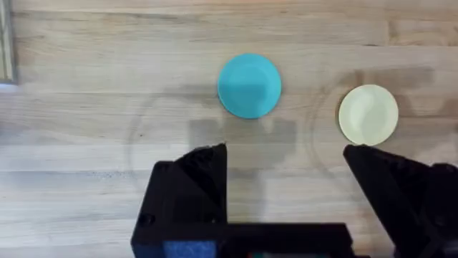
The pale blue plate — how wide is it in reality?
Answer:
Roughly 11.4cm.
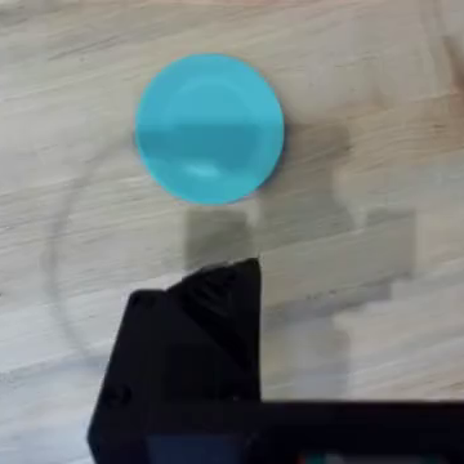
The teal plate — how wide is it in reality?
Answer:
Roughly 11.6cm.
